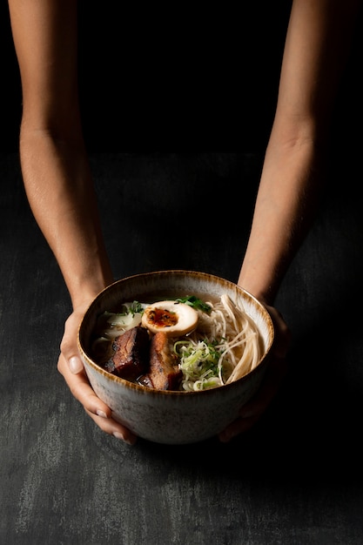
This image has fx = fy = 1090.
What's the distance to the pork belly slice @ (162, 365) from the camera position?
About 999 millimetres.
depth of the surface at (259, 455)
The surface at (259, 455) sits about 1087 millimetres away.
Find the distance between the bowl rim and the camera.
Roughly 945 millimetres.
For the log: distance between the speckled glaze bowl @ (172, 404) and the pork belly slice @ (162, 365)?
Around 54 millimetres, point to point.
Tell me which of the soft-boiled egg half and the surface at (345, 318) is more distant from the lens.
I'd go with the surface at (345, 318).
